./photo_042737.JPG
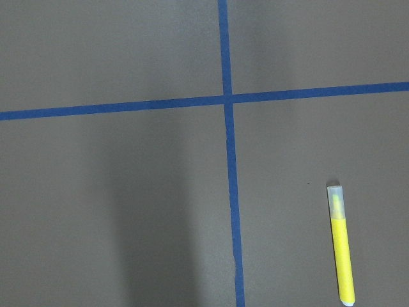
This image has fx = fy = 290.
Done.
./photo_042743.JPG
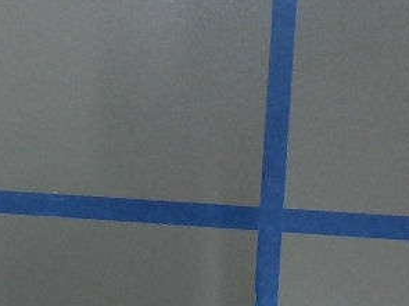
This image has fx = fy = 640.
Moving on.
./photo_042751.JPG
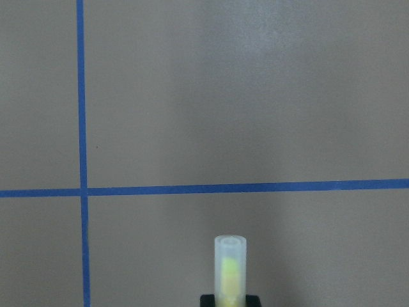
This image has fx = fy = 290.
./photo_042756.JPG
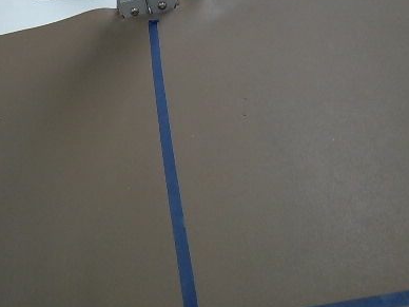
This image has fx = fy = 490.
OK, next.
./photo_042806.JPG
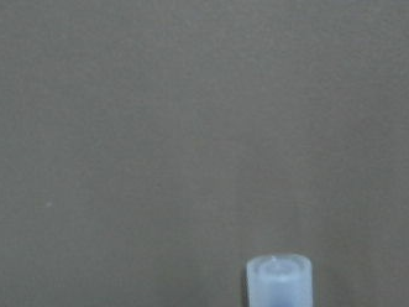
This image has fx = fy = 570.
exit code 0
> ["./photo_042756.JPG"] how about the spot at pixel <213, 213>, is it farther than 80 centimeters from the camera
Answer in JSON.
{"estimate": false}
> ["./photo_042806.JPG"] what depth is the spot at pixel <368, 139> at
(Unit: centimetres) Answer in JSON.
{"estimate_cm": 13.8}
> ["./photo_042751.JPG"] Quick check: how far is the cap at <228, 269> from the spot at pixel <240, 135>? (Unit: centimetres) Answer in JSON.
{"estimate_cm": 20.9}
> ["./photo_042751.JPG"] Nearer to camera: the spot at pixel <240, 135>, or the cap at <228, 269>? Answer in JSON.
{"estimate": "cap at <228, 269>"}
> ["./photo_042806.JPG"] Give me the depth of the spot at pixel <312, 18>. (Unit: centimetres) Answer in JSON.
{"estimate_cm": 13.2}
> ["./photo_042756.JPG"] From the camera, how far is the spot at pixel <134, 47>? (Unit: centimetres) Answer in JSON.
{"estimate_cm": 52.8}
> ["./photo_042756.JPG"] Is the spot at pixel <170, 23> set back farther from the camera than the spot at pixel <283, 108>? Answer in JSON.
{"estimate": true}
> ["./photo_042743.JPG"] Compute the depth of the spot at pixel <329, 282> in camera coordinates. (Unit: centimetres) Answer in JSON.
{"estimate_cm": 27.1}
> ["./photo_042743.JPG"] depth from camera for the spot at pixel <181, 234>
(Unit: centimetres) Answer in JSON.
{"estimate_cm": 27.5}
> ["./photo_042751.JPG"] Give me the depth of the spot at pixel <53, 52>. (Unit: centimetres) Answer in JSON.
{"estimate_cm": 39.4}
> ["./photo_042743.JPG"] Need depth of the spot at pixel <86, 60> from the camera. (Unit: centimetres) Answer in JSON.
{"estimate_cm": 27.8}
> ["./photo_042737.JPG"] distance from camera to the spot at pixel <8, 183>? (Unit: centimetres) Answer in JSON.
{"estimate_cm": 35.5}
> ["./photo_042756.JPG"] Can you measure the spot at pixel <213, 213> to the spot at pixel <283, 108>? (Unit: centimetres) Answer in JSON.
{"estimate_cm": 12.4}
